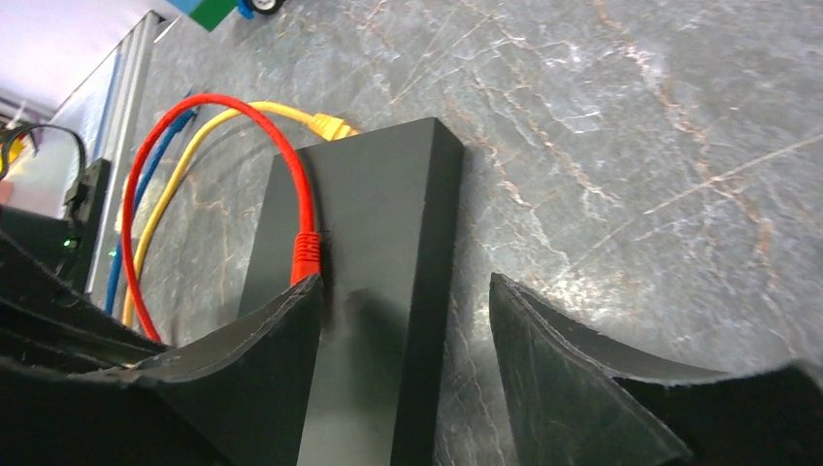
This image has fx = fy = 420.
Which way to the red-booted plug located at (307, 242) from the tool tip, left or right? left
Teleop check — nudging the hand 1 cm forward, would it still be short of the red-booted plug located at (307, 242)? Yes.
